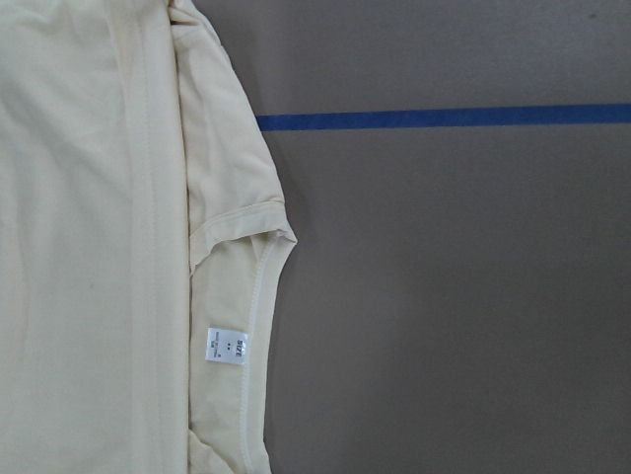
estimated depth of the surface at 57,284: 0.324m
the surface at 213,316 camera distance: 0.295m
the surface at 499,225 depth from viewpoint: 0.250m
the surface at 57,284–the surface at 599,448 distance: 0.350m
lens-to-surface at 115,332 distance: 0.314m
the surface at 436,431 / the surface at 499,225 distance: 0.120m
